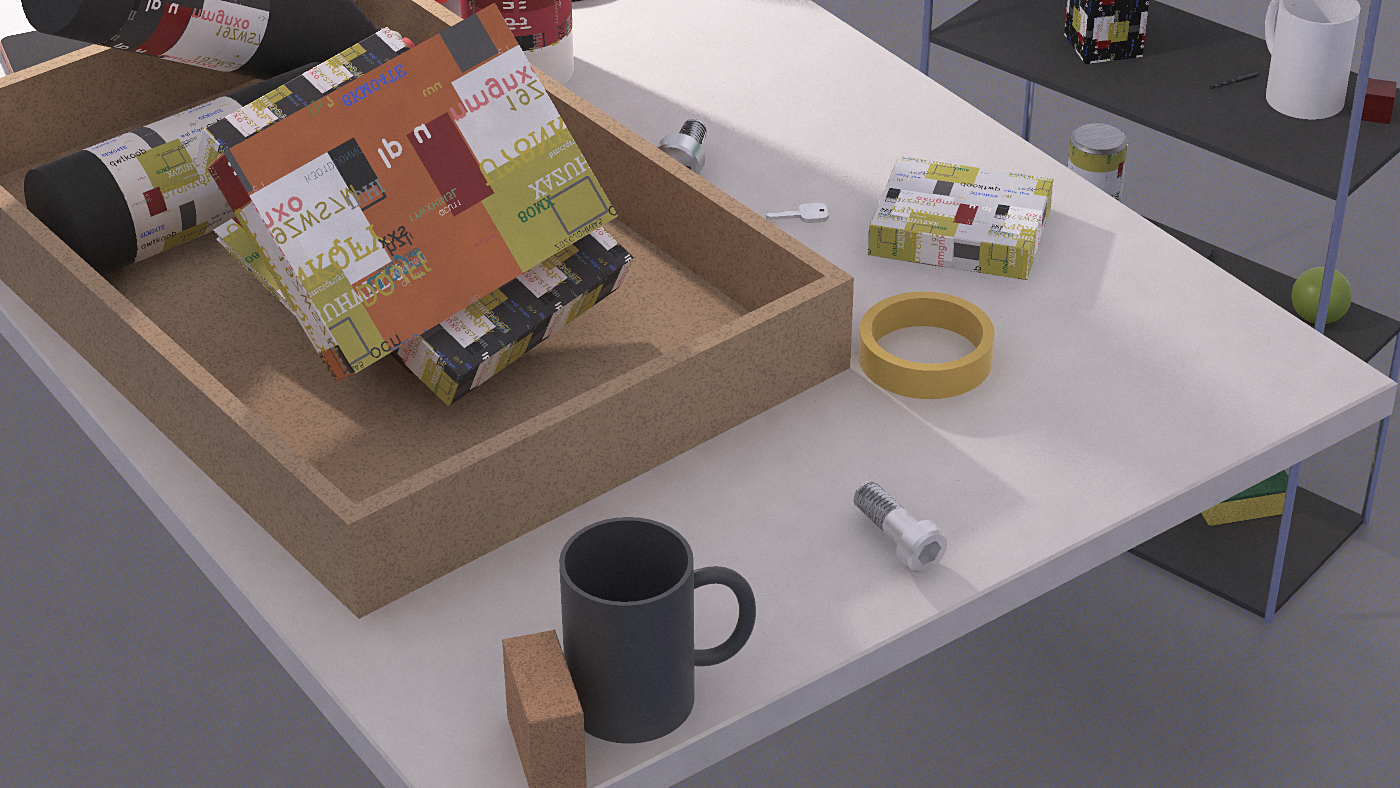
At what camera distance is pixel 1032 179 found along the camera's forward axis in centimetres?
192.0

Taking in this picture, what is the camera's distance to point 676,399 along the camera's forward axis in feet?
5.505

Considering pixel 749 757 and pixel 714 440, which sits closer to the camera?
pixel 714 440

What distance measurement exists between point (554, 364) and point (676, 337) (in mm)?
89

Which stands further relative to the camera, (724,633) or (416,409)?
(416,409)

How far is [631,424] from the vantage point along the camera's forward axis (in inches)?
65.38

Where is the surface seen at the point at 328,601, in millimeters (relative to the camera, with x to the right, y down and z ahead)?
(-227, 127, 1595)

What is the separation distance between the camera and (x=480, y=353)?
5.583ft

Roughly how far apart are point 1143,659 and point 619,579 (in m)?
1.518

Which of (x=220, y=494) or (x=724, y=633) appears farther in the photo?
(x=220, y=494)

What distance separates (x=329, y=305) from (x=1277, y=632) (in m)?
1.602

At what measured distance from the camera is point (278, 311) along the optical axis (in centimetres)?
183.2

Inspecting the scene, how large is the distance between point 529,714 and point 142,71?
0.797 m

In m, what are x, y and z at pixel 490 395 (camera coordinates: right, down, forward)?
(-0.141, 0.001, 1.754)

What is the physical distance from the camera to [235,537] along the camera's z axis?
5.391 ft

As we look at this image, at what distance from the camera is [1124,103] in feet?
9.070

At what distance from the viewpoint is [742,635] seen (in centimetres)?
150.6
